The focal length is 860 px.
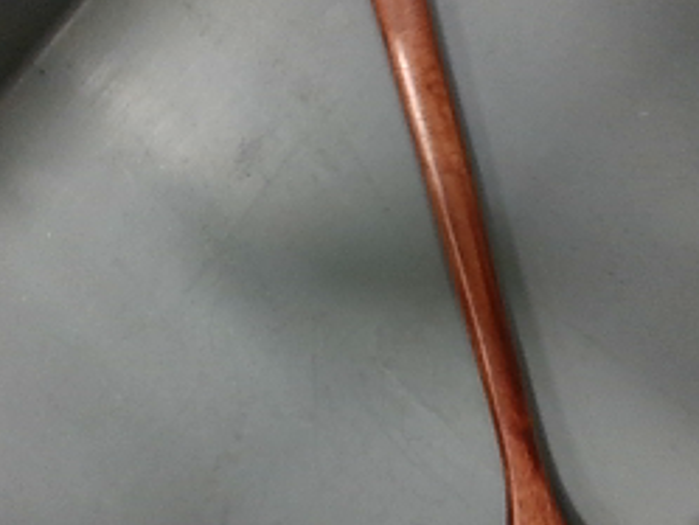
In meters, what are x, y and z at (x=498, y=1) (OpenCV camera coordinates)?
(0.032, -0.056, 0.184)

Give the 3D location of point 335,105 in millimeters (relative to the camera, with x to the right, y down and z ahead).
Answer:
(-3, -35, 190)

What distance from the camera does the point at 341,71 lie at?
189 mm

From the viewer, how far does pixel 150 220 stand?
0.198 metres

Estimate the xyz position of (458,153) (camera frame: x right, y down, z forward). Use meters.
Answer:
(0.024, -0.024, 0.184)

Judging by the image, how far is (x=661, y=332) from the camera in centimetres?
19.0

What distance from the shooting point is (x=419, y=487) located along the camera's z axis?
200 millimetres

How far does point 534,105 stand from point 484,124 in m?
0.012

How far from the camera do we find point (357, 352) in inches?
7.77

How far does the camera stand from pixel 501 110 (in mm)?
187

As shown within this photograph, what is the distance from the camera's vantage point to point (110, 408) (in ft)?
0.672

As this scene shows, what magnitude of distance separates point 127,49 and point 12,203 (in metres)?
0.045

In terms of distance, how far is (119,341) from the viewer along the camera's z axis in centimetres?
20.2

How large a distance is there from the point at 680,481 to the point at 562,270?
5.6cm

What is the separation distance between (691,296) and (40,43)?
0.507 feet

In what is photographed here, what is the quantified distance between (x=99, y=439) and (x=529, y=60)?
13.2cm

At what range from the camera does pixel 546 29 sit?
0.603 ft

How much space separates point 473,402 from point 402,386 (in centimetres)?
1.7
